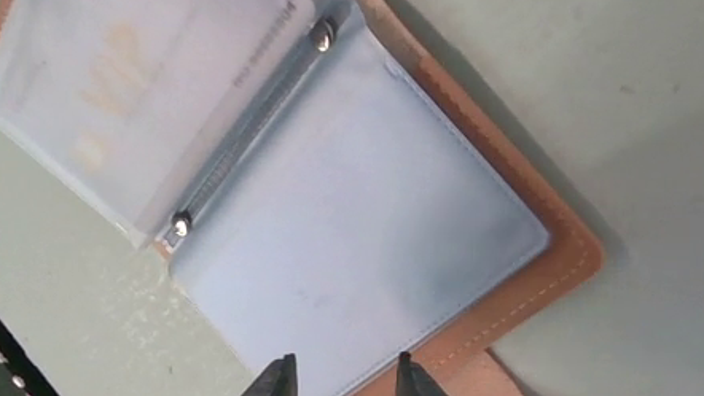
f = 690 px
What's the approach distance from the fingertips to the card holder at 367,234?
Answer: 3 centimeters more.
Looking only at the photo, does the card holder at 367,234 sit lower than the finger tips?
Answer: No.
